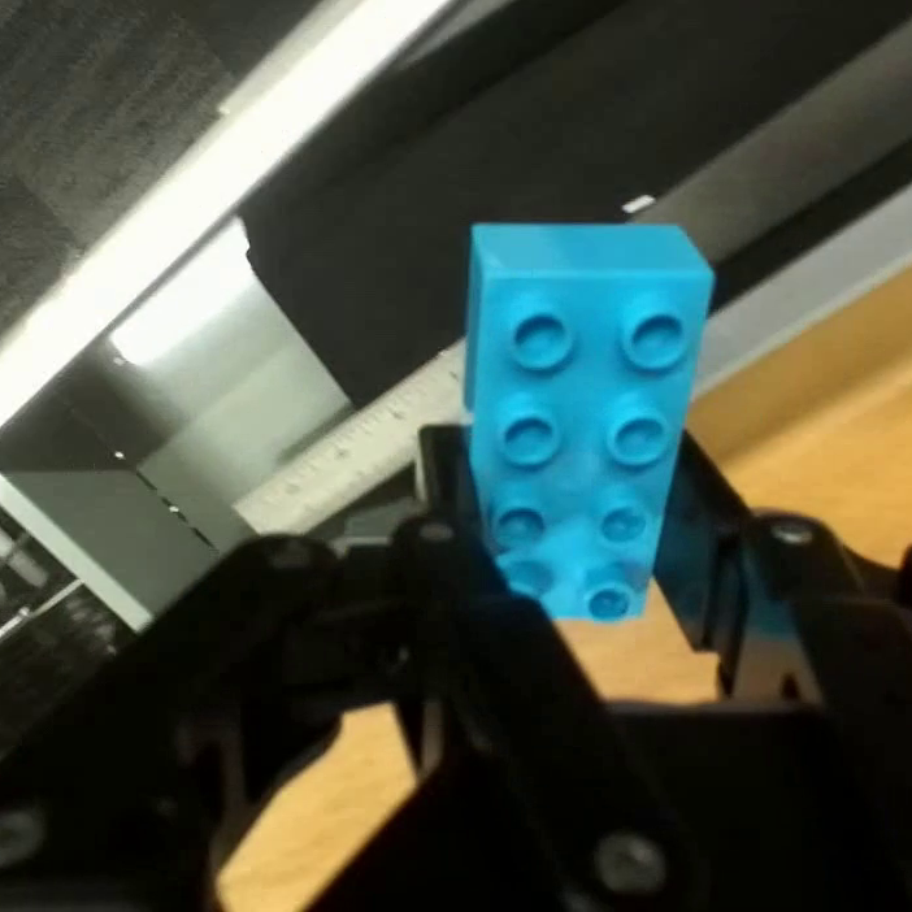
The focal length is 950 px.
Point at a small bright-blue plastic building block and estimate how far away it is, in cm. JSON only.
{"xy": [587, 392], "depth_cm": 14.4}
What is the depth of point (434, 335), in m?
0.308
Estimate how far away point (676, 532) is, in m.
0.150
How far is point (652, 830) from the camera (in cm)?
7.0
